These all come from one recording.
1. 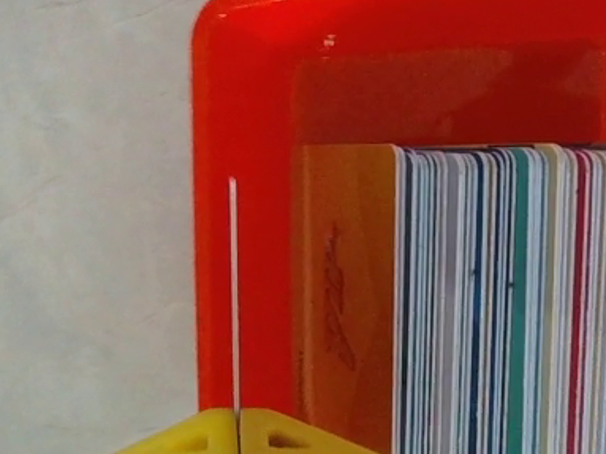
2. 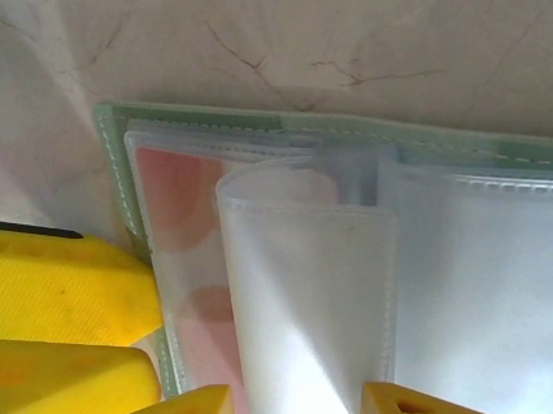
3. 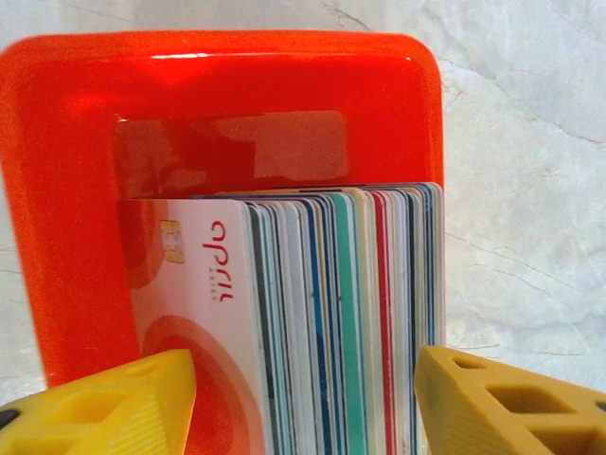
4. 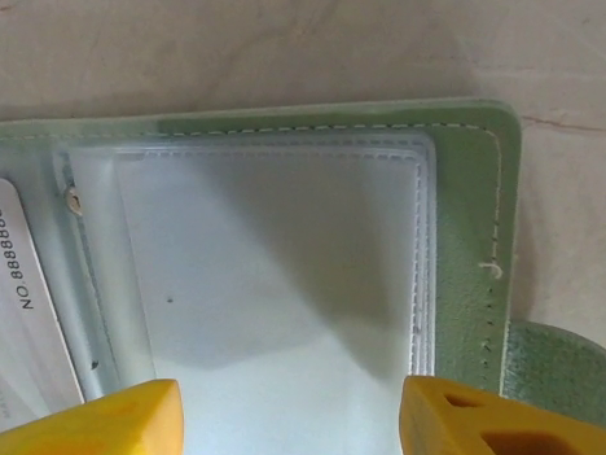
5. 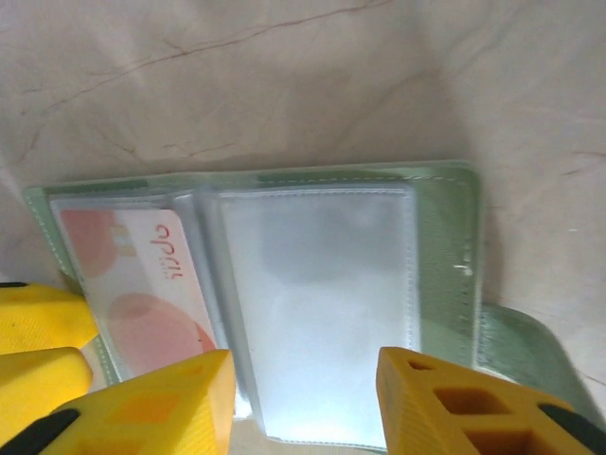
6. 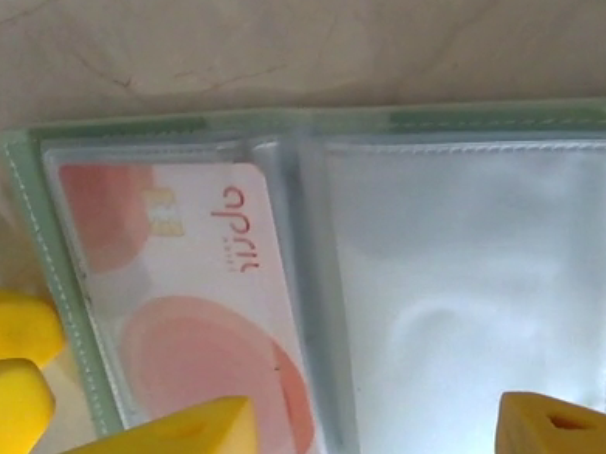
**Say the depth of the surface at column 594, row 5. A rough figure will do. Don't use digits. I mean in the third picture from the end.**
seven centimetres

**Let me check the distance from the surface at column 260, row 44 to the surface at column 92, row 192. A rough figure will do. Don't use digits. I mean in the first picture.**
eight centimetres

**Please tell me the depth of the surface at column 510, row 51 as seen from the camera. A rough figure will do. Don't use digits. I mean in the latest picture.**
ten centimetres

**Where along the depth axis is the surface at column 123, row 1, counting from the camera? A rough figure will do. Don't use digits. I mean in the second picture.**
thirteen centimetres

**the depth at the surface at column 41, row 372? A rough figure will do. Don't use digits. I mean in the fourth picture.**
eleven centimetres

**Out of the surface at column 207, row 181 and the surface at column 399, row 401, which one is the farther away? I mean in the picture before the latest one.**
the surface at column 207, row 181

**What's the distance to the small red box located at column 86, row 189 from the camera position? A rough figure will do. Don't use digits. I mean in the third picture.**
ten centimetres

